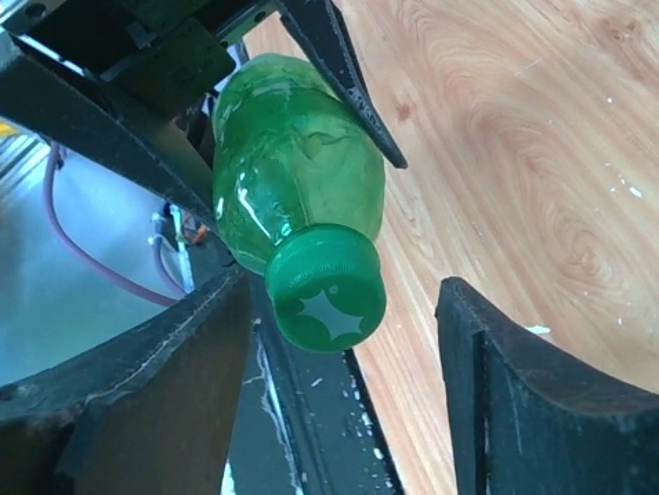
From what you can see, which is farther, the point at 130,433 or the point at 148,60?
the point at 148,60

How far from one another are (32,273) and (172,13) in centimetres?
62.8

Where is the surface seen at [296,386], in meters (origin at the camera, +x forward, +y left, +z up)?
(0.441, 0.023, -0.100)

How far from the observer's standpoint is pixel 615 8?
0.39 m

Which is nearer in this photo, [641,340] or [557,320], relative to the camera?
[641,340]

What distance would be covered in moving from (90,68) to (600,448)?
0.21 m

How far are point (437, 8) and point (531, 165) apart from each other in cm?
19.1

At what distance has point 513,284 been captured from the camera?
367mm

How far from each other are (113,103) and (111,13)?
1.19 inches

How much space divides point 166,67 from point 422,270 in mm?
242

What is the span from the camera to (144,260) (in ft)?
1.98

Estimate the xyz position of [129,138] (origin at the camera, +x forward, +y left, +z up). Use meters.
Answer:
(0.196, 0.065, 0.036)

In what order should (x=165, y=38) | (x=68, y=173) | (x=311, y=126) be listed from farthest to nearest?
(x=68, y=173), (x=165, y=38), (x=311, y=126)

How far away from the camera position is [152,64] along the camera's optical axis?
217 mm

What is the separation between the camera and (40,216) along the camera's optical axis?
783 mm

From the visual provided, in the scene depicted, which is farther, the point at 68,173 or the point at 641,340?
the point at 68,173

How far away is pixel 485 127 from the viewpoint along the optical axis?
42.2 cm

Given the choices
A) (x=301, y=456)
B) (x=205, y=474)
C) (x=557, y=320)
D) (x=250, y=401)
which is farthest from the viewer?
(x=250, y=401)

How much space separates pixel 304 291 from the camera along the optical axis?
0.15 m

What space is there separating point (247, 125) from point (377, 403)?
0.811ft

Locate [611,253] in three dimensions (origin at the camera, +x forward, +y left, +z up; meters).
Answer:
(0.337, -0.165, -0.004)

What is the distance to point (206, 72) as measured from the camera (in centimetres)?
24.0

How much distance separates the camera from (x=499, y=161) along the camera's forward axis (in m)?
0.41
